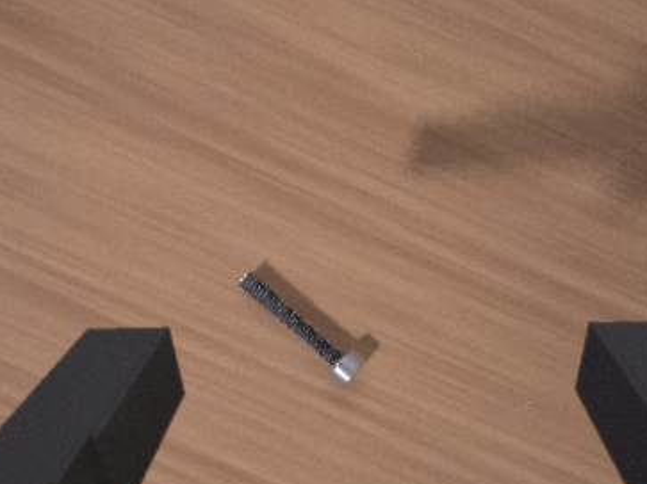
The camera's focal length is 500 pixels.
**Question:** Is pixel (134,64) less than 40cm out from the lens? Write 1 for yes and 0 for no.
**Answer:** 1

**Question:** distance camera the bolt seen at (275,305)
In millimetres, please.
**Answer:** 192mm

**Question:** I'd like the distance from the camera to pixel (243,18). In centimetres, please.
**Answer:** 21.4cm

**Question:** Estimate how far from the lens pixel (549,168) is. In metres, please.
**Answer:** 0.202m

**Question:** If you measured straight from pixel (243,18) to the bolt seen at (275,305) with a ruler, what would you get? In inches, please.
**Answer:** 4.7in

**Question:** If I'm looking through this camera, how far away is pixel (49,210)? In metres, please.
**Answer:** 0.210m

